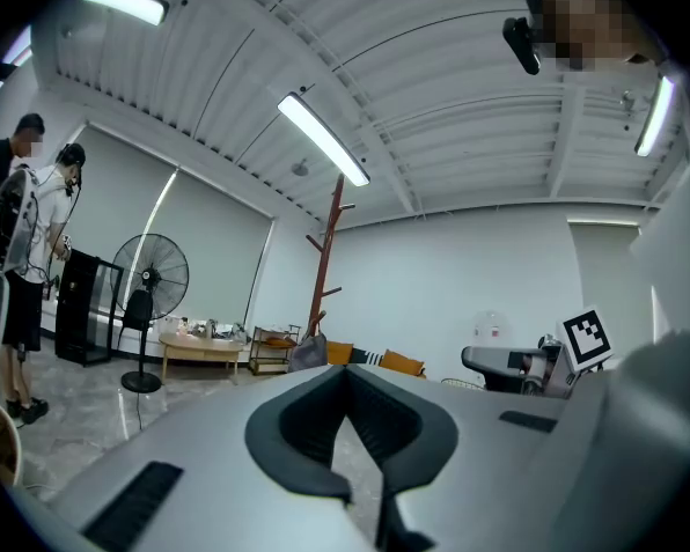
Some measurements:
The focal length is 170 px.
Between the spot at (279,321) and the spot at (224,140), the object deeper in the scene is the spot at (279,321).
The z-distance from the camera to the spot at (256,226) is 8.9 ft.
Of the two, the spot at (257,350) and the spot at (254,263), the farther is the spot at (254,263).
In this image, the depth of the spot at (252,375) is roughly 6.9 ft.
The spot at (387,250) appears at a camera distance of 8.7 ft.
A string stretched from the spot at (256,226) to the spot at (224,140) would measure 4.6 ft.
